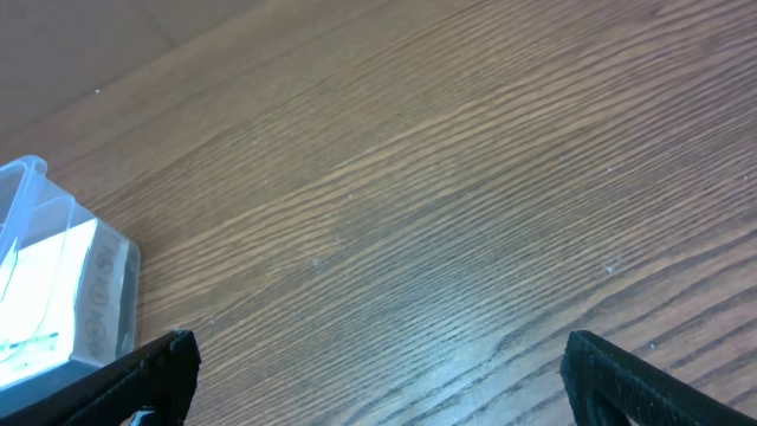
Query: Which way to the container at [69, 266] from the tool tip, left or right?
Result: Left
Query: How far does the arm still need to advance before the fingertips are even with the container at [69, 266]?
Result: 0.148m
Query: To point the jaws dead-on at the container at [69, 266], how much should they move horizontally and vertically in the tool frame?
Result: Left: 0.211m, down: 0.071m
